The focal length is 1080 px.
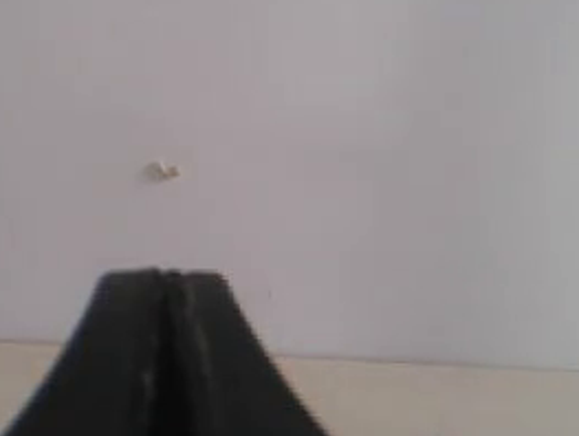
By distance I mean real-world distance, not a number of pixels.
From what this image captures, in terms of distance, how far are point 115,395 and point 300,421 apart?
1.5 cm

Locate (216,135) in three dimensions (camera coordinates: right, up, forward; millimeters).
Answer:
(-46, 52, 689)

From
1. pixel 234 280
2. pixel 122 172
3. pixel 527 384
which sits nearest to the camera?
pixel 122 172

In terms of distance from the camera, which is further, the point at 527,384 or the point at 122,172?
the point at 527,384

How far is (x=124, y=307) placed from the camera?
10.6 cm

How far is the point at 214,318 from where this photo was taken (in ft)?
0.347

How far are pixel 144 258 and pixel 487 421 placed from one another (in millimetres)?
240

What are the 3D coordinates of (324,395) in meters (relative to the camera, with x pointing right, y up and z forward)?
(0.021, -0.112, 0.727)

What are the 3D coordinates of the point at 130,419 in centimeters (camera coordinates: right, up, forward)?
(-1.3, -1.6, 8.8)

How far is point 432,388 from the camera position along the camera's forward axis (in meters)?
0.767

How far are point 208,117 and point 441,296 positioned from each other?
0.701 feet

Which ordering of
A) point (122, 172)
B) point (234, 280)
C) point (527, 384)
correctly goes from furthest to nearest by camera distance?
1. point (527, 384)
2. point (234, 280)
3. point (122, 172)

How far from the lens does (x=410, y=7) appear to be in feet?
2.256

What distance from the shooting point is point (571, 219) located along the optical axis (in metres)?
0.779

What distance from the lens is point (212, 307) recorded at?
108 millimetres

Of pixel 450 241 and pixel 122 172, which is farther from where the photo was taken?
pixel 450 241

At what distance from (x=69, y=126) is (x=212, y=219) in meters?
0.114

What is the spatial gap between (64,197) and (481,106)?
278 millimetres

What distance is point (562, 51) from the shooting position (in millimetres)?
727

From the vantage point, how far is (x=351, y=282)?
75.7cm

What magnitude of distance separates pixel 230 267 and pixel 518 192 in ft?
0.661

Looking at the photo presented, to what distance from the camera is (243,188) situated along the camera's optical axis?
709 millimetres
